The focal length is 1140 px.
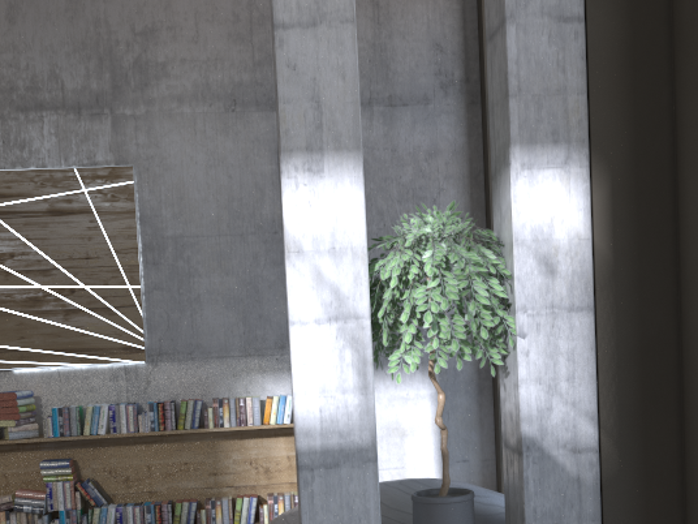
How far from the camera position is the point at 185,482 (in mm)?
8959

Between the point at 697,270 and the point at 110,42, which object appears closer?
the point at 697,270

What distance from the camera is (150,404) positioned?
869 centimetres

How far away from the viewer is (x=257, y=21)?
9.16 metres

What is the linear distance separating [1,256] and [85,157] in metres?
0.99

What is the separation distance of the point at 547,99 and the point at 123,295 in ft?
14.2

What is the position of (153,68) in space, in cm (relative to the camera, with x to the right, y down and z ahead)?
(-150, -146, 909)

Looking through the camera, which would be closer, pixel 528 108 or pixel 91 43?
pixel 528 108

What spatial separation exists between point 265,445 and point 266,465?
168 millimetres

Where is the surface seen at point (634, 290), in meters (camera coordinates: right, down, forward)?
(1.46, 0.14, 5.81)

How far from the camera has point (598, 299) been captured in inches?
228

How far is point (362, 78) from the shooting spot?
30.2 feet

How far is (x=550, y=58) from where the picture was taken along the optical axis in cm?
583

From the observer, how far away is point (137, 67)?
9.08 meters

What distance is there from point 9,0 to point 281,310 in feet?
10.1

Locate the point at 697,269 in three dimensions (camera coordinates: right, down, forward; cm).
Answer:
(171, 4, 557)

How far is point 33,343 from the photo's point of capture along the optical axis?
349 inches

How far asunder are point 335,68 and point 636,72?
1.51 meters

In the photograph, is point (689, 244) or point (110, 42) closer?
point (689, 244)

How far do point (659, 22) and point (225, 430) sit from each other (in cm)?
453

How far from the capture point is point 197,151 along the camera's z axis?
358 inches
